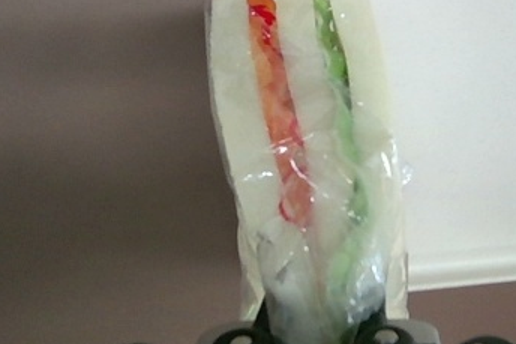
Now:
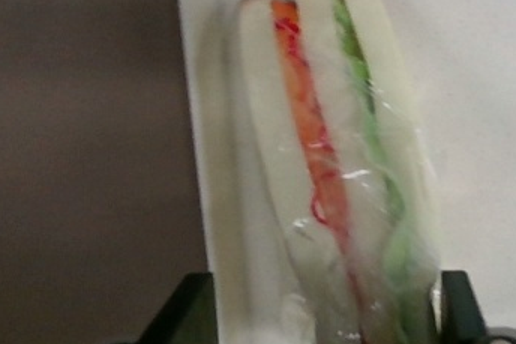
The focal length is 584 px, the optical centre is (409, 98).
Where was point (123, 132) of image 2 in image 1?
[197, 55]
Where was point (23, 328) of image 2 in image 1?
[126, 195]
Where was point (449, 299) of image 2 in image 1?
on the gripper
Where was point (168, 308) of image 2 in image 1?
on the gripper
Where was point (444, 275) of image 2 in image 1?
on the gripper
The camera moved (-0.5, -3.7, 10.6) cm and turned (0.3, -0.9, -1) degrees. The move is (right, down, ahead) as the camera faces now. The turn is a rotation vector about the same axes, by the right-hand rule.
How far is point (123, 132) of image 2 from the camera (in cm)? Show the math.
Match in image 1: (197, 55)
Lens distortion: small
Corrected for the turn = (197, 55) rotated by (-0.3, 0.9, 1) degrees = (208, 55)
Shift in x = 208 - 123 = 85 px
Pixels from centre = 208 - 409 = -201 px
Depth = (focal length * move right - pixels from centre * move ahead) / shift = (584 * (-0.5) - (-201) * 10.6) / 85 = (-292 - (-2130.6)) / 85 = 1838.6 / 85 = 21.6 cm
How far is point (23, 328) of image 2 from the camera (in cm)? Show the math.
Match in image 1: (126, 195)
Lens distortion: small
Corrected for the turn = (126, 195) rotated by (-0.3, 0.9, 1) degrees = (135, 193)
Shift in y = 193 - 328 = -135 px
Pixels from centre = 193 - 98 = 95 px
Depth = (focal length * move down - pixels from centre * move ahead) / shift = (584 * (-3.7) - 95 * 10.6) / (-135) = (-2160.8 - 1007) / (-135) = -3167.8 / (-135) = 23.5 cm
